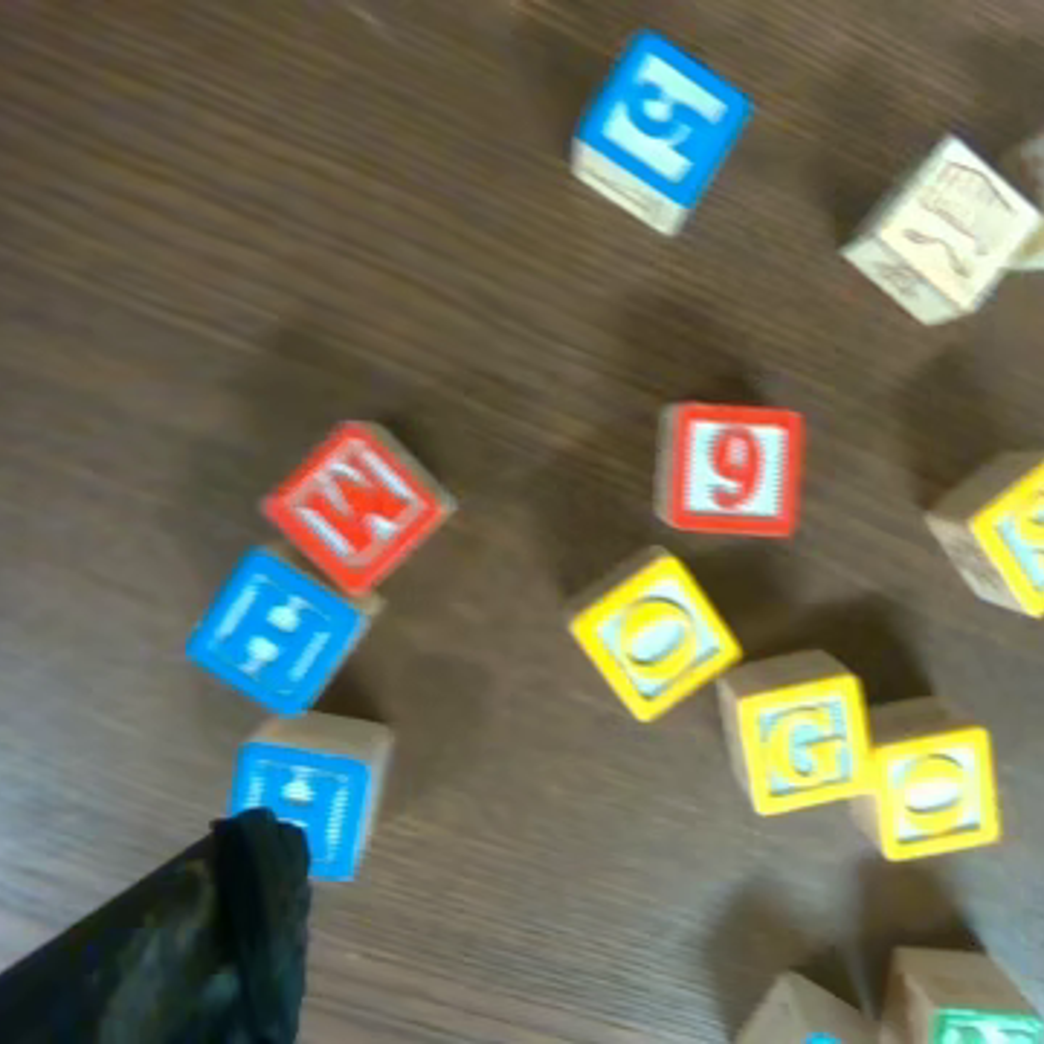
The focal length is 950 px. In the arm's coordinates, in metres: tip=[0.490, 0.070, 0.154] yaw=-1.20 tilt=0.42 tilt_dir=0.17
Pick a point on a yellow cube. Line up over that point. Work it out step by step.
Yellow cube: at (653, 636)
Where the gripper would land: (596, 638)
Offset right in the picture ~ 0.014 m
Offset up in the picture ~ 0.001 m
Picture right, in the arm's axes = (cos(yaw), sin(yaw)) = (cos(-1.20), sin(-1.20)) = (0.362, -0.932)
Picture up, in the arm's axes = (-sin(yaw), cos(yaw)) = (0.932, 0.362)
Move = offset right * picture right + offset up * picture up = 0.014 * (0.362, -0.932) + 0.001 * (0.932, 0.362) = (0.006, -0.013) m
Goal = tip + move = (0.490, 0.070) + (0.006, -0.013) = (0.496, 0.057) m
Length of the move = sqrt(0.006**2 + (-0.013)**2) = 0.014 m
Lined up to begin with (within 0.02 m)? 0.014 < 0.02, so yes
